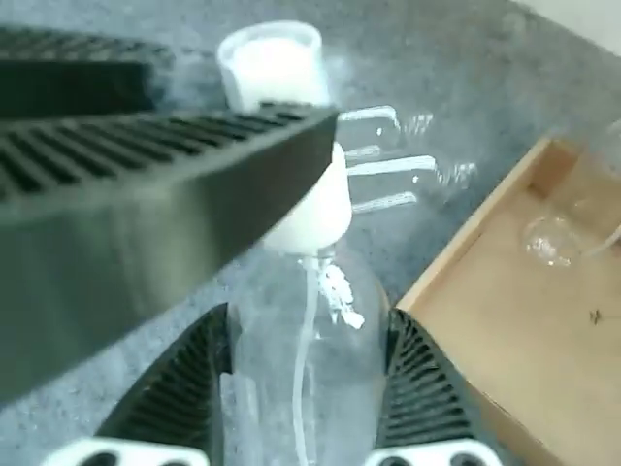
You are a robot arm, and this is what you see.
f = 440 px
excess range of the point at (x=361, y=43) relative to the point at (x=362, y=240) (centimeters) ... 9.6
the point at (x=27, y=449) distance to camera (centimeters) ... 20.8
the point at (x=400, y=19)-the point at (x=86, y=412) closer to camera ... point at (x=86, y=412)
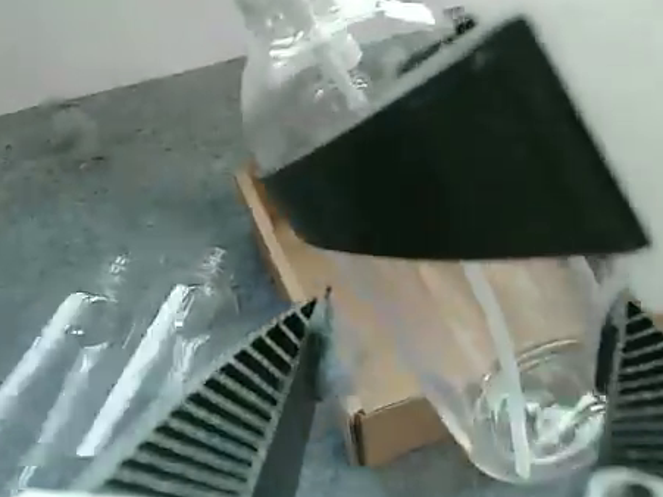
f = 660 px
excess range of the point at (x=212, y=244) relative to the point at (x=644, y=427) (centimeters) ... 26.0
the held bottle @ (x=340, y=44) distance to camera (centimeters) ... 10.6
the point at (x=597, y=88)-the point at (x=282, y=280) closer to camera ... point at (x=597, y=88)
